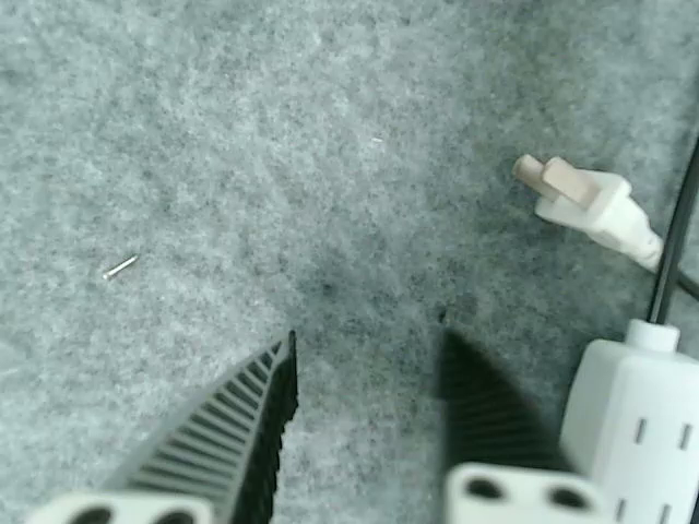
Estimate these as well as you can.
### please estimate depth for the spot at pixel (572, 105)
About 134 mm from the camera.

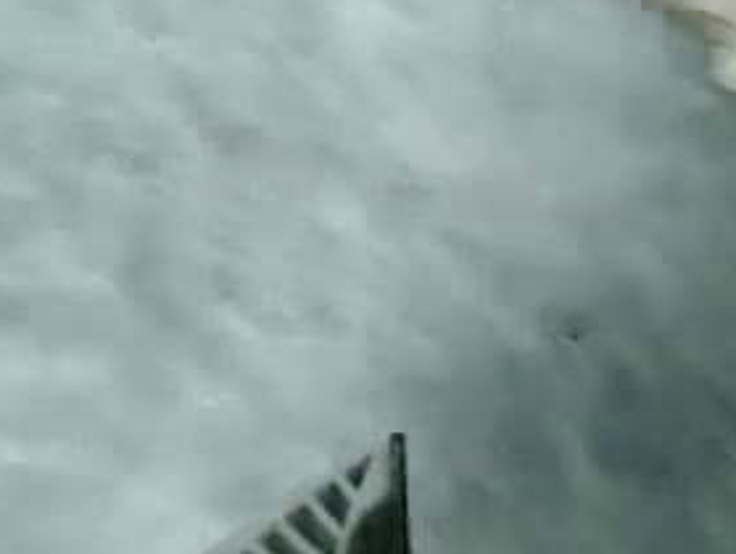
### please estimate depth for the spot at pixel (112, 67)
About 159 mm from the camera.

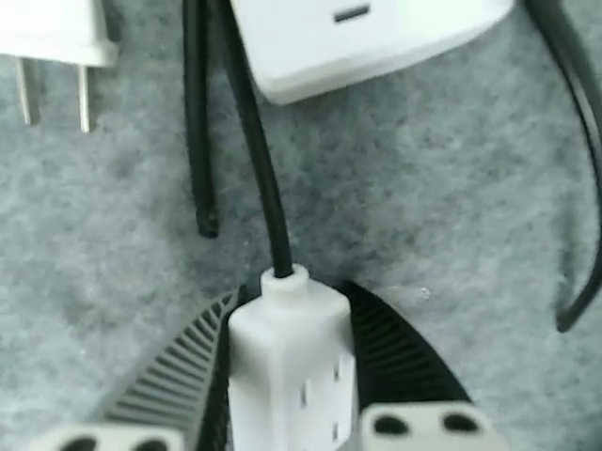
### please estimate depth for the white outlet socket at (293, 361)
About 92 mm from the camera.

